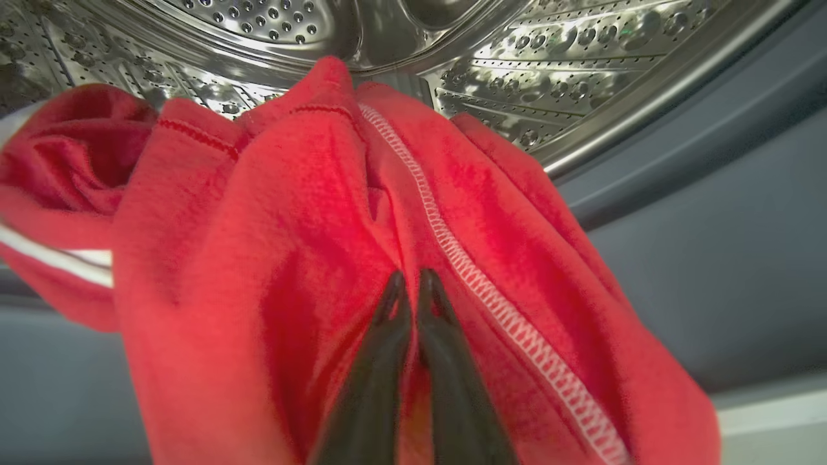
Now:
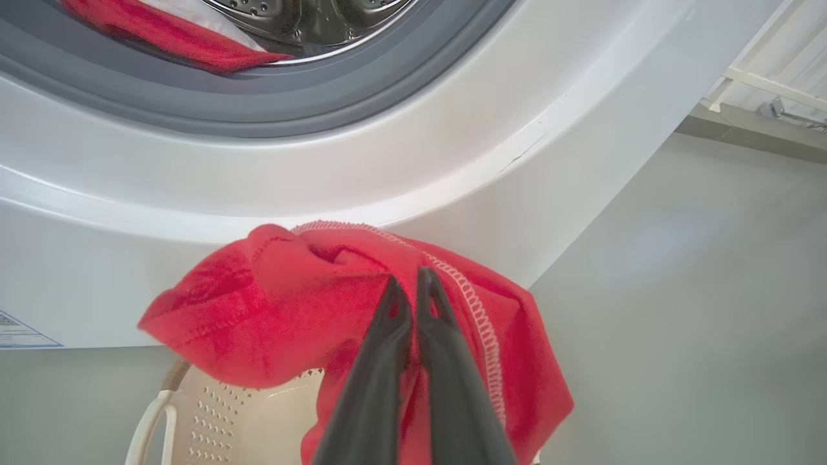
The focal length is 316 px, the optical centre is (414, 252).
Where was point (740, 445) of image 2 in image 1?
out of view
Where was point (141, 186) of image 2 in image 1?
out of view
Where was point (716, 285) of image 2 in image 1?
out of view
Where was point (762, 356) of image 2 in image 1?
out of view
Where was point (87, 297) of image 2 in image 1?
out of view
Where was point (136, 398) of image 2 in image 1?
out of view
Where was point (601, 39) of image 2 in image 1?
out of view
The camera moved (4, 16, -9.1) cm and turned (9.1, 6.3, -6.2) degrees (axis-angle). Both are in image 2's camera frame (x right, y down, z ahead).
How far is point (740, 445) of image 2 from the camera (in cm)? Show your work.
Same point in image 1: out of view, so can't triangulate
Estimated depth ≈ 46.7 cm
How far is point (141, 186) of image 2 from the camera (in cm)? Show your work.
Same point in image 1: out of view, so can't triangulate
Estimated depth ≈ 20.3 cm
